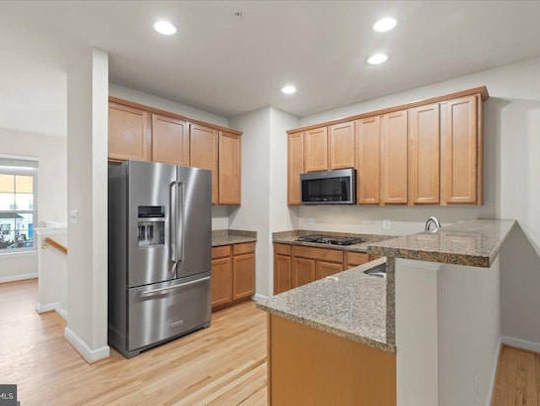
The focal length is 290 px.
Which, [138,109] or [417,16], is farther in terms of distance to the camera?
[138,109]

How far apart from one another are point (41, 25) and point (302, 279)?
11.7ft

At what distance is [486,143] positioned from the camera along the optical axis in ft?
9.79

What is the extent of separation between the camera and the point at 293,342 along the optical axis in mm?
1253

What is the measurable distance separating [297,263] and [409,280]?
3.00 metres

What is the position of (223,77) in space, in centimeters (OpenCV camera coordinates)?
(-50, -135, 316)

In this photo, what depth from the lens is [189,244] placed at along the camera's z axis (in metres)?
3.10

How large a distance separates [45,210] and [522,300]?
7508mm

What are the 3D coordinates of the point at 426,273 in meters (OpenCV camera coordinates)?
(0.45, 0.20, 0.85)

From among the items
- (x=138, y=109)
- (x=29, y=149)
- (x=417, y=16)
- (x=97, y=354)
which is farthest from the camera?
(x=29, y=149)

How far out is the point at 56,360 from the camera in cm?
257

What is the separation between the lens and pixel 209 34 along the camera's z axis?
2.35m

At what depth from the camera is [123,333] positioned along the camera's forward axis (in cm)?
265

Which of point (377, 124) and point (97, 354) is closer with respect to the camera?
point (97, 354)

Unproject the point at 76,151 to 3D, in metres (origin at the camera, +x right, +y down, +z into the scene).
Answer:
(-1.89, -0.50, 2.85)

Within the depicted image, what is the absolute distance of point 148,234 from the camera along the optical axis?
284cm

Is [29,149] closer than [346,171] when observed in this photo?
No

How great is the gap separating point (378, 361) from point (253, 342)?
7.03 ft

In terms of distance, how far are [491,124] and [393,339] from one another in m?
3.00

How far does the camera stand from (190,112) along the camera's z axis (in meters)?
4.10

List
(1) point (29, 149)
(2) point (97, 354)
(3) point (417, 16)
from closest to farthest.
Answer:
1. (3) point (417, 16)
2. (2) point (97, 354)
3. (1) point (29, 149)

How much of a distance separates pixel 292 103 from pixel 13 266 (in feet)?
19.1

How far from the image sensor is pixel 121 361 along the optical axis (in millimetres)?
2556
